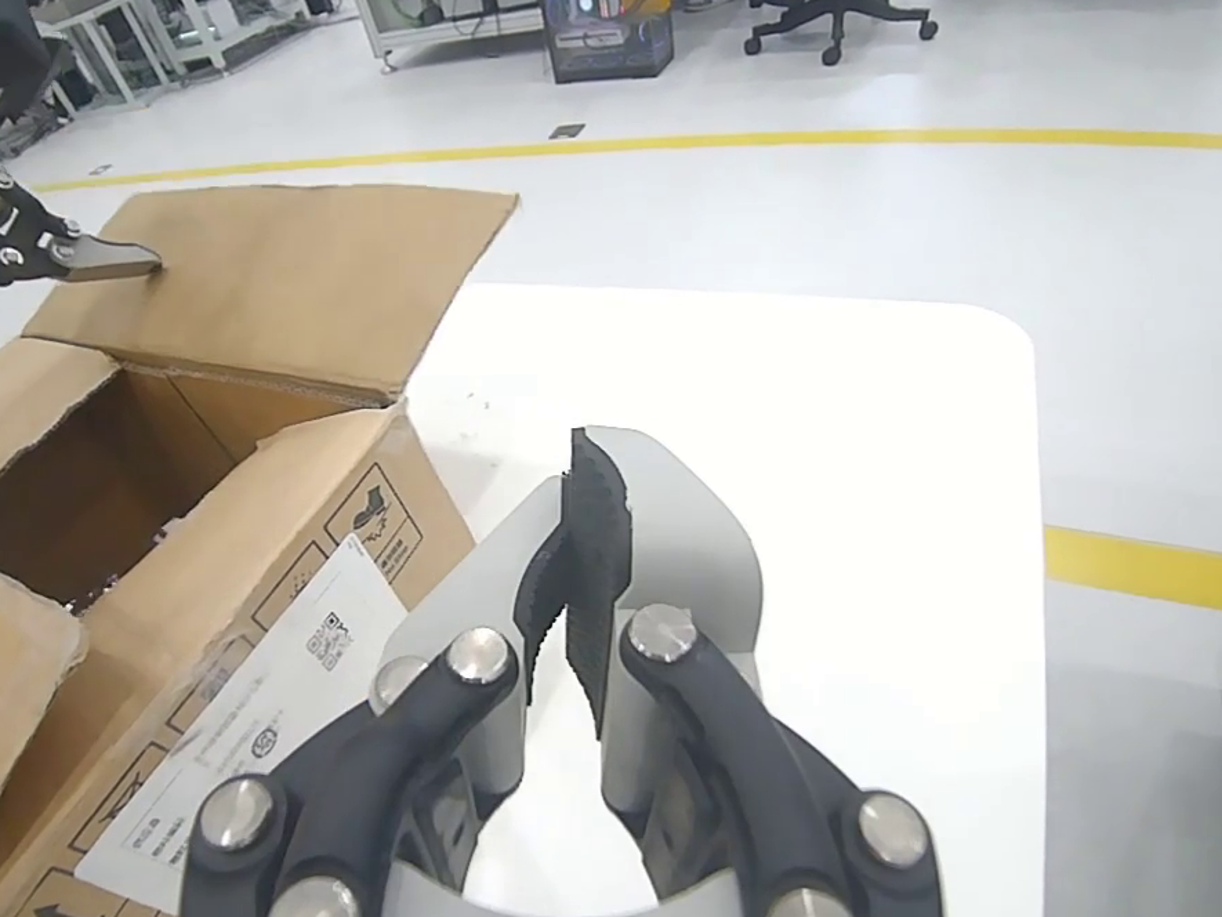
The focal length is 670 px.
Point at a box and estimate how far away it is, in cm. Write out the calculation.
Position in the image: (606, 7)
Opposite edges: (545, 18), (669, 7)
Apparent span = √((669 − 545)² + (18 − 7)²) = 124 px
Actual span ≈ 49.8 cm
Depth = focal length × actual span ÷ apparent span = 670 × 49.8 ÷ 124 = 269.1 cm
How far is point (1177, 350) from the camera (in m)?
1.207
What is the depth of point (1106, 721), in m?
0.818
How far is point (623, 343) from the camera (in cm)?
51.3
